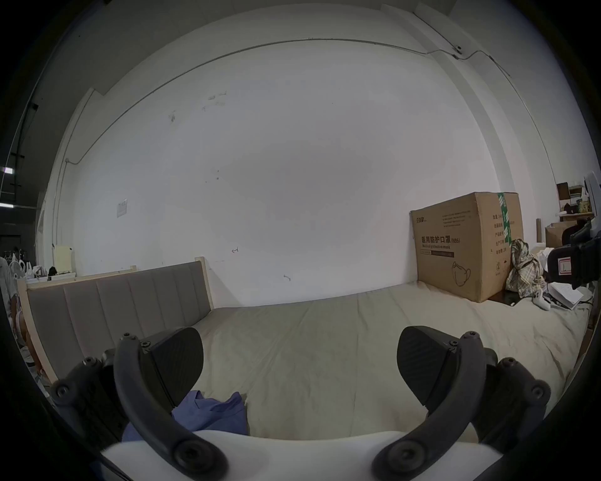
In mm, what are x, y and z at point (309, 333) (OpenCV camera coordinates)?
(36, 383, 667)

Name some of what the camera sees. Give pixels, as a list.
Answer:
- shirt (213, 413)

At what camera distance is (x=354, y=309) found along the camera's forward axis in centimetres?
84.3

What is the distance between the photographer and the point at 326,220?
113.5 centimetres

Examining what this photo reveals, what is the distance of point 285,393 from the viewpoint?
1.124ft

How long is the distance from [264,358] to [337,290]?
0.716m

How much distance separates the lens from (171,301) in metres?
0.730

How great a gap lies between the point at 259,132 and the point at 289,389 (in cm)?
147.8

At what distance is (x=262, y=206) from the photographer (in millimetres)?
1155

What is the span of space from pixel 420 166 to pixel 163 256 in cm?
219.1

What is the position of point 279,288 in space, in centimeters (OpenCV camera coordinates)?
(-14.4, 31.8, 114.5)

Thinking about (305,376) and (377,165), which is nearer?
(305,376)

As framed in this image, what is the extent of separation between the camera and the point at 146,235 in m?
1.196

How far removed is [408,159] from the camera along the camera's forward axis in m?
1.099

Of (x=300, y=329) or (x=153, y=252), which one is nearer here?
(x=300, y=329)

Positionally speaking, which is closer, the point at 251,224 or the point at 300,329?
the point at 300,329

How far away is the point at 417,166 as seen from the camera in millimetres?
1095

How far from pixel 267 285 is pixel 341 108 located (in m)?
1.444
